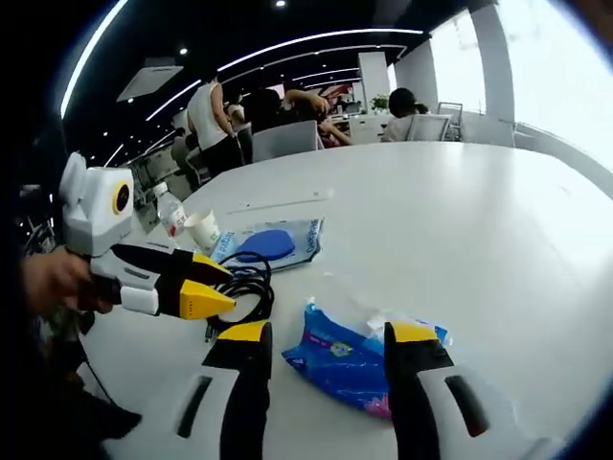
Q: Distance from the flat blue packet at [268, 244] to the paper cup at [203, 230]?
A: ~143 millimetres.
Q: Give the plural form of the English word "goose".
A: The plural of "goose" is "geese".
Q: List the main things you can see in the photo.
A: In view are a white table, blue packets, a coiled black cable, a white cup, a bottle, yellow-tipped grippers, chairs and several people.
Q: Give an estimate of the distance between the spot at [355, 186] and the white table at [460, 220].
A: ~287 millimetres.
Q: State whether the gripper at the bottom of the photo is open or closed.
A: It is open.
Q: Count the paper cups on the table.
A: There is one paper cup on the table.
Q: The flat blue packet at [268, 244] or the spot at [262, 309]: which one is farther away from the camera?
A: The flat blue packet at [268, 244].
